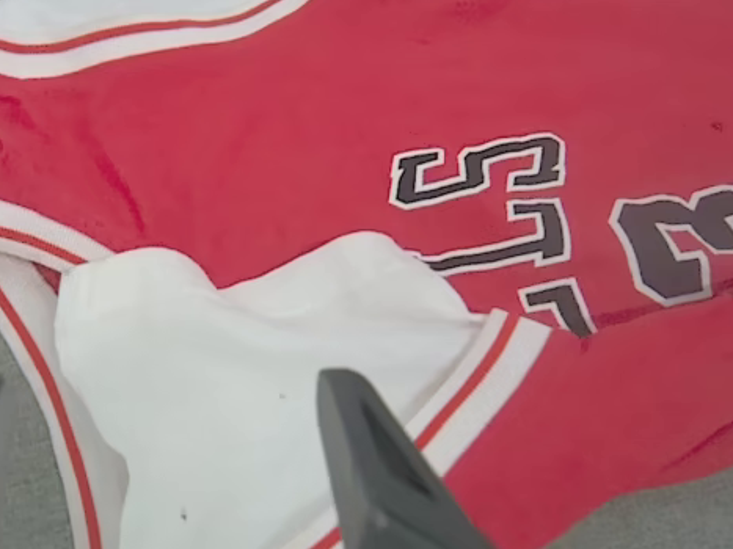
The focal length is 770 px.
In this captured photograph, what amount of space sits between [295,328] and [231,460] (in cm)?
4.6

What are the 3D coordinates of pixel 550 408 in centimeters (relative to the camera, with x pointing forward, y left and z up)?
(24.2, -5.3, -4.0)

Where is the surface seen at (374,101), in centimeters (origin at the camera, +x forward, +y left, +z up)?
(30.0, -0.3, 6.7)

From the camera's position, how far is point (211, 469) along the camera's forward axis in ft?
0.717

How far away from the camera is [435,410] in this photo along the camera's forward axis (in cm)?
23.6

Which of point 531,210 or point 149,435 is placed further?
point 531,210

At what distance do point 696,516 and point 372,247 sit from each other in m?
0.133

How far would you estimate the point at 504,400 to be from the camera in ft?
0.788

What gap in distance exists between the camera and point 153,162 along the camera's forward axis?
263 millimetres

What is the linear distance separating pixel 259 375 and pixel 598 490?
10.3cm

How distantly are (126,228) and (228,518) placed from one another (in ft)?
0.338

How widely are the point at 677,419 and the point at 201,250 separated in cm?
15.3

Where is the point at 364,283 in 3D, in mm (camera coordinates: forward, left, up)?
(249, 0, -3)

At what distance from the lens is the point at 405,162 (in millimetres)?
289

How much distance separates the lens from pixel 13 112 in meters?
0.257

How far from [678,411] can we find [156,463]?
156 millimetres

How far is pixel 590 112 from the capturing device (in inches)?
12.61

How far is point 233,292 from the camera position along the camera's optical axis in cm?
24.5

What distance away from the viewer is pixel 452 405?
0.237 meters

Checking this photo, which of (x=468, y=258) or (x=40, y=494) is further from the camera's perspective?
(x=468, y=258)

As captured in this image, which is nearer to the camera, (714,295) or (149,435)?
(149,435)
